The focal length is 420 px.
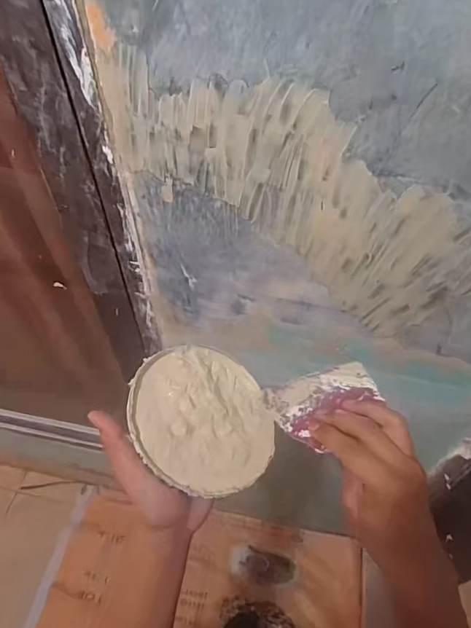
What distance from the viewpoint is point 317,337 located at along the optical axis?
654mm

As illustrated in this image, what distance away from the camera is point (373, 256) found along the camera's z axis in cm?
51.2

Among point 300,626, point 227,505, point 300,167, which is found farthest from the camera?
point 227,505

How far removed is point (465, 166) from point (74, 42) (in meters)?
0.392

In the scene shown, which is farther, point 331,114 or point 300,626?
point 300,626

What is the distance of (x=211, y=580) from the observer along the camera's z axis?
133.5 cm

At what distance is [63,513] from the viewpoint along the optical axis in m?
1.433

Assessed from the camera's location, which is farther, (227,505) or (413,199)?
(227,505)

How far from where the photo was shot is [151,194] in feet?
1.678

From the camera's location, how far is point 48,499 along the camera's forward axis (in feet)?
4.795

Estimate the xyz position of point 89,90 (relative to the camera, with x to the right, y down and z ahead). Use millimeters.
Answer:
(-149, -228, 430)

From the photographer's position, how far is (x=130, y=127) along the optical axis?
1.480ft

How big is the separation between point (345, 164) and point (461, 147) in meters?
0.106

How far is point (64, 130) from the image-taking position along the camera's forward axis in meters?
0.478

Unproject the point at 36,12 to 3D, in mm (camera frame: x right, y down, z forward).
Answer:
(-184, -279, 390)

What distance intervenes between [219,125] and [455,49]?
21.3cm

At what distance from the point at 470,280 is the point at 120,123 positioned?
1.448 feet

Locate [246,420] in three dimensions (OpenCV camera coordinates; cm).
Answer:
(1.1, 10.9, 42.9)

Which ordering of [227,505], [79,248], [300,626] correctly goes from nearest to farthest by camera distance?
[79,248] < [300,626] < [227,505]

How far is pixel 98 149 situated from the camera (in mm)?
481

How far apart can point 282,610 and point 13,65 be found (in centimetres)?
148.3

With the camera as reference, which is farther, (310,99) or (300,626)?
(300,626)

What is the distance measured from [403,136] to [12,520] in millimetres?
1629
